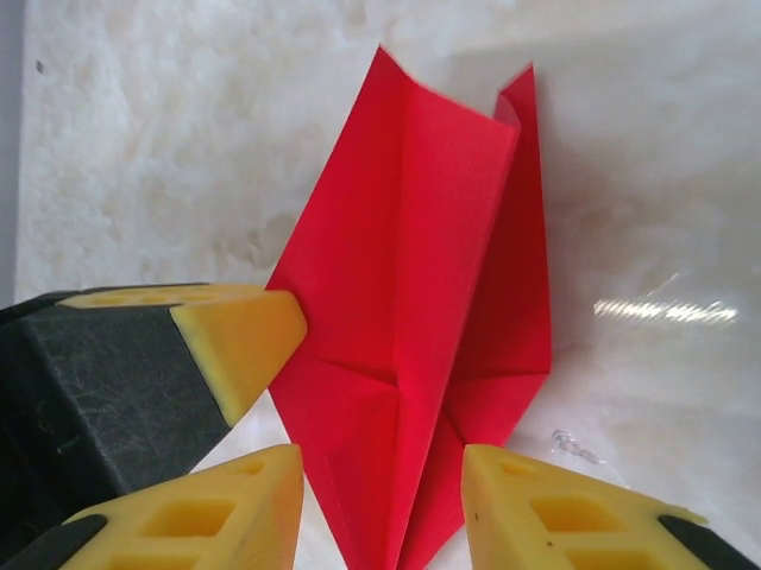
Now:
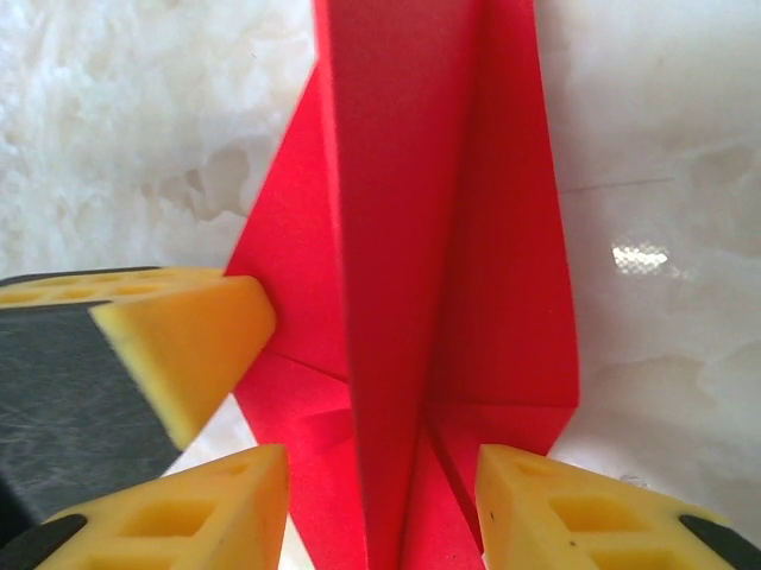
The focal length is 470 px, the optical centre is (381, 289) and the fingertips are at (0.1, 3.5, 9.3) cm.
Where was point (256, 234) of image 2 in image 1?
[292, 258]
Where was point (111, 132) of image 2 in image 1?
[190, 206]
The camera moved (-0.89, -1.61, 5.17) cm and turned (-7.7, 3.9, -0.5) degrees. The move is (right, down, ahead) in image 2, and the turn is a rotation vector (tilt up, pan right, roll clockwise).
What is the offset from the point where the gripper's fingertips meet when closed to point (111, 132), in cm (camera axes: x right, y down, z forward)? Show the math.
Same point in image 1: (190, 206)
Lens distortion: small, but there's too little parallax to triangulate reliably
Depth by eye ≈ 21.7 cm
Right of the camera ≈ -12.6 cm
Down from the camera ≈ -7.4 cm
From the fingertips = (right, down, depth) - fingertips = (-12.6, -7.4, 21.7) - (0.1, 3.5, 9.3) = (-12.7, -10.9, 12.4) cm
Is that point where the fingertips would close? no
